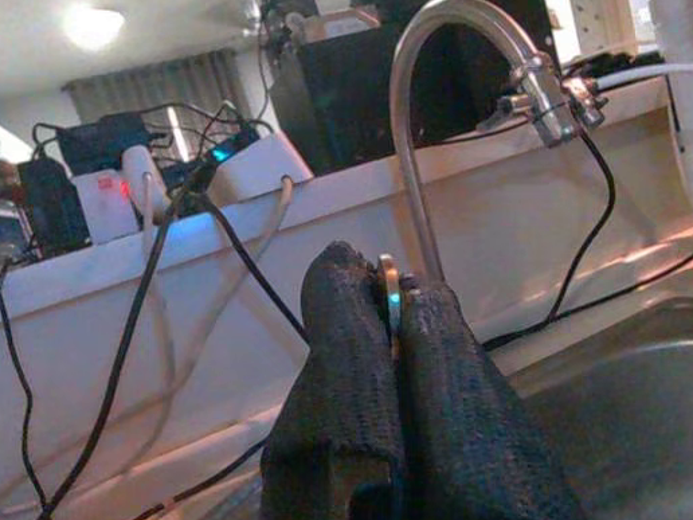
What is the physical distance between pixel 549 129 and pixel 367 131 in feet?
0.945

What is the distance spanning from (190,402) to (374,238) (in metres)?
0.225

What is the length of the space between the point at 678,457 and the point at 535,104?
384mm

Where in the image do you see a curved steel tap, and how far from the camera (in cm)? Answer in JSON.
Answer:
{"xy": [402, 97], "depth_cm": 44.1}

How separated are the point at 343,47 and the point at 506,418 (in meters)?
0.573

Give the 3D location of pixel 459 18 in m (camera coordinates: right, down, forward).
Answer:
(0.077, -0.165, 0.370)

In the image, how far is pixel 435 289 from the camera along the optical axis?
9.1 centimetres

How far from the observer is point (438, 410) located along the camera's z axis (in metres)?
0.064

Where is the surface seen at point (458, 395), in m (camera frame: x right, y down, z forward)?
(0.013, 0.016, 0.065)

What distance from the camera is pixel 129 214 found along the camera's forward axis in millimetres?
476

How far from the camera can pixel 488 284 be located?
58.1 centimetres

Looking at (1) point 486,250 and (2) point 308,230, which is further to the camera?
(1) point 486,250

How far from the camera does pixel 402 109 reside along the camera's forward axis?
1.466ft

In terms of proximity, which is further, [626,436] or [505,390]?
[626,436]

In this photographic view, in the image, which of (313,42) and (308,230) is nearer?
(308,230)

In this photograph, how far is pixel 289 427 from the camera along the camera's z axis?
0.065 m

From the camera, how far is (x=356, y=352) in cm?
7.2

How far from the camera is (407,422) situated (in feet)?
0.225
